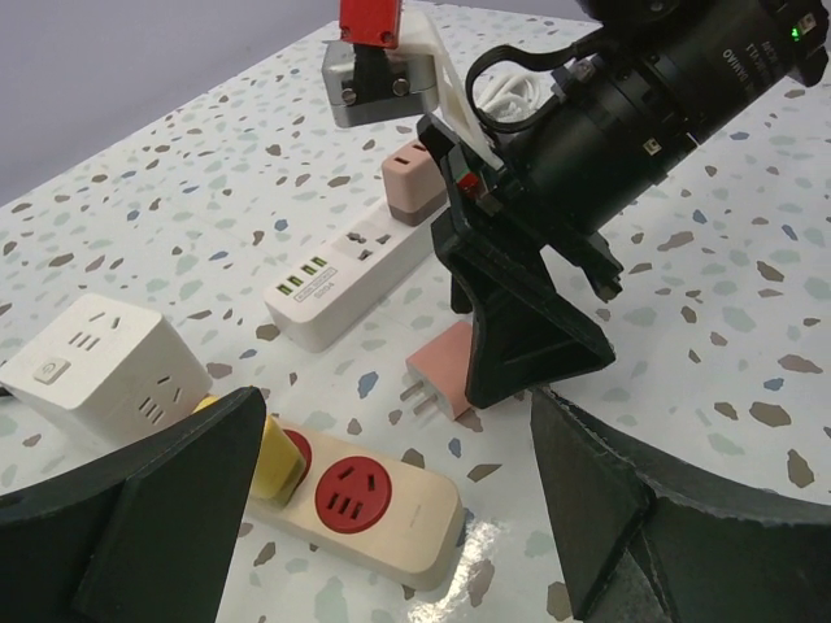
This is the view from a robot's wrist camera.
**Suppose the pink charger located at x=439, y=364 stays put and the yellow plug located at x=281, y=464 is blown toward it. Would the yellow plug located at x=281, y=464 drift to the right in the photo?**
Yes.

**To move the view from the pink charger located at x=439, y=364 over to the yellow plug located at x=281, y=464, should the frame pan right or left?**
Left.

